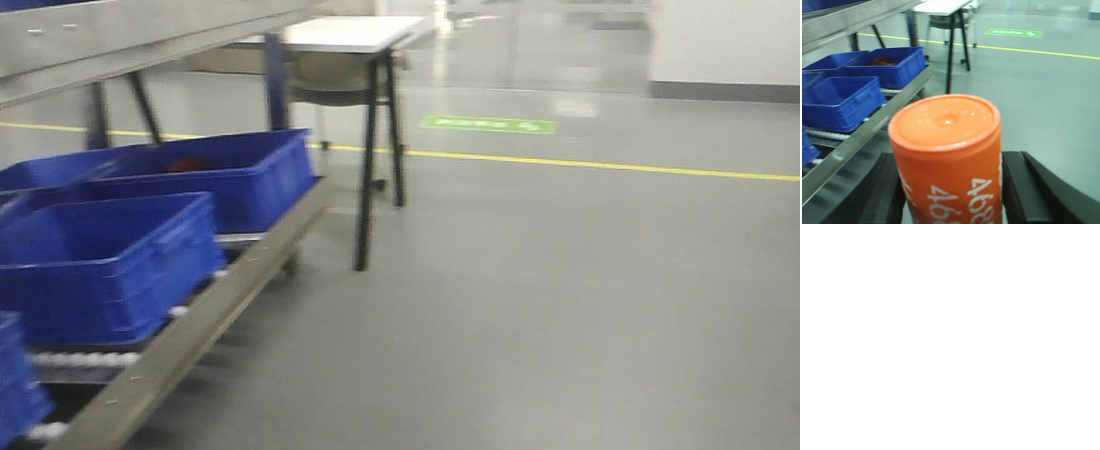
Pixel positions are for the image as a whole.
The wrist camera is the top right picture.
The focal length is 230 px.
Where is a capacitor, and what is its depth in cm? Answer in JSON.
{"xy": [945, 135], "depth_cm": 8.4}
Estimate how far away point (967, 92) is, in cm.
222.7
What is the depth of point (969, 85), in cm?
231.5
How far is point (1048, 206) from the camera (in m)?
0.08
